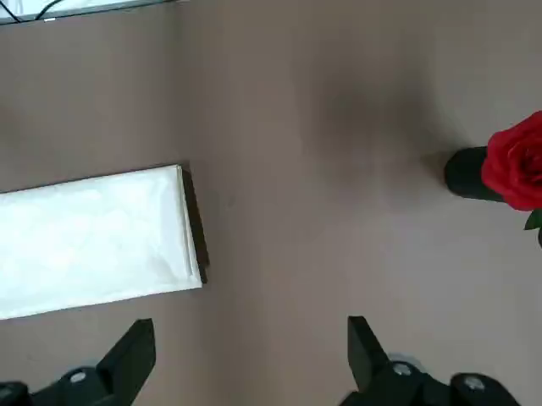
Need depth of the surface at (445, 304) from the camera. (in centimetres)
65 centimetres from the camera.

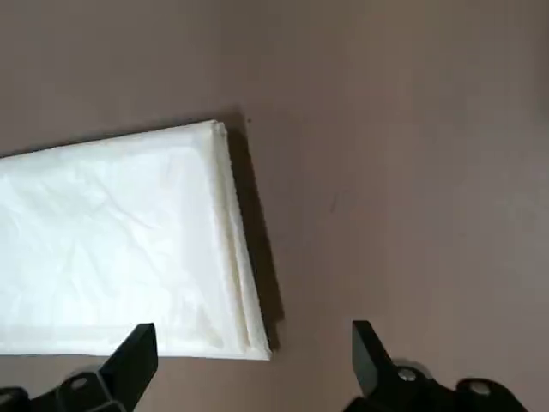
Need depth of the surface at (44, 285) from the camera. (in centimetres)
39 centimetres from the camera.

